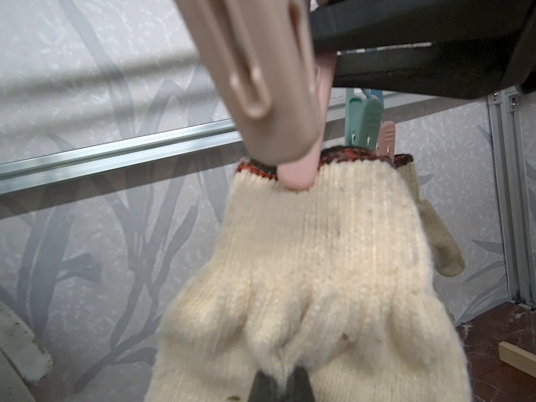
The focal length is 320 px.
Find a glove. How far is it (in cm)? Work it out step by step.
Position in the image: (312, 293)
Edge pixels: (162, 319), (449, 319)
Size in pixels = 449 - 162 = 287 px
Real size ~ 8.4 cm
Distance = focal length * real size / size in pixels = 320 * 8.4 / 287 = 9.4 cm
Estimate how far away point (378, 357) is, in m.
0.091
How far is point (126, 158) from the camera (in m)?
0.379
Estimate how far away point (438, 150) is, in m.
0.572
